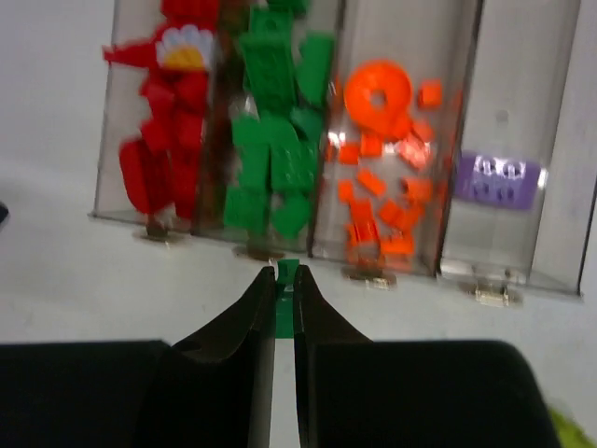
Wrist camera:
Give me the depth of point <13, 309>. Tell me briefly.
The depth of point <13, 309> is 359 millimeters.
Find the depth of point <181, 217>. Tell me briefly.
Measured from the camera, point <181, 217> is 299 millimeters away.
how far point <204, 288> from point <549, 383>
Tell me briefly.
Going straight from point <204, 288> to point <549, 383> covers 277 millimeters.
